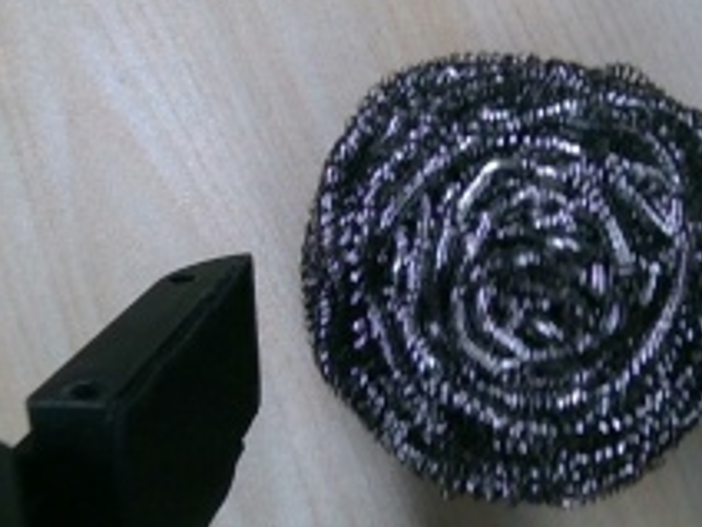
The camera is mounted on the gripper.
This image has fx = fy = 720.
Depth to the scourer at column 531, row 273, please. Answer: about 8.1 cm
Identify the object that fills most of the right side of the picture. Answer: It is a round scourer made of coiled metal strands.
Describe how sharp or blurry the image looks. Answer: The image is somewhat soft and grainy, with little fine detail.
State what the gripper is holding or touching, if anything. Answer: Nothing visible
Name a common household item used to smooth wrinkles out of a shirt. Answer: A clothes iron
